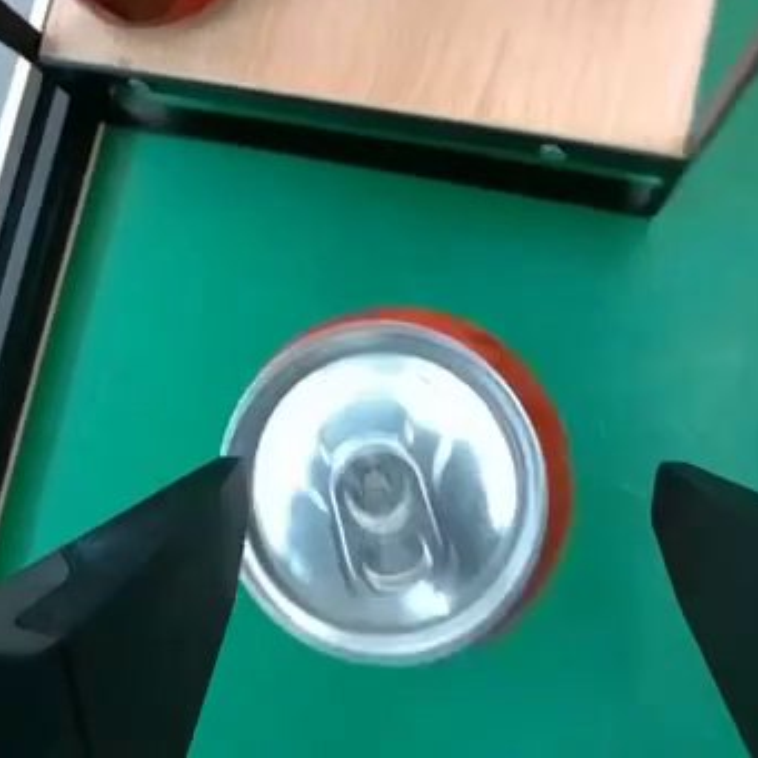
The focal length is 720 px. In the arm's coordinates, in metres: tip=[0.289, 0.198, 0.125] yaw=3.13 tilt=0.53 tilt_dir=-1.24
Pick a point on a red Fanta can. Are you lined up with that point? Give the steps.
Red Fanta can: pixel (392, 487)
Spot straight below the gripper: (454, 489)
Error right in the picture ≈ -0.010 m
Error up in the picture ≈ 0.000 m
Picture right, in the arm's axes = (cos(yaw), sin(yaw)) = (cos(3.13), sin(3.13)) = (-1.000, 0.012)
Picture up, in the arm's axes = (-sin(yaw), cos(yaw)) = (-0.012, -1.000)
Move = error right · picture right + error up · picture up = -0.010 · (-1.000, 0.012) + 0.000 · (-0.012, -1.000) = (0.010, 0.000) m
Goal = tip + move = (0.289, 0.198) + (0.010, 0.000) = (0.299, 0.198) m
Length of the move = √(0.010² + 0.000²) = 0.010 m
Lined up (within 0.02 m)? 0.010 < 0.02, so yes
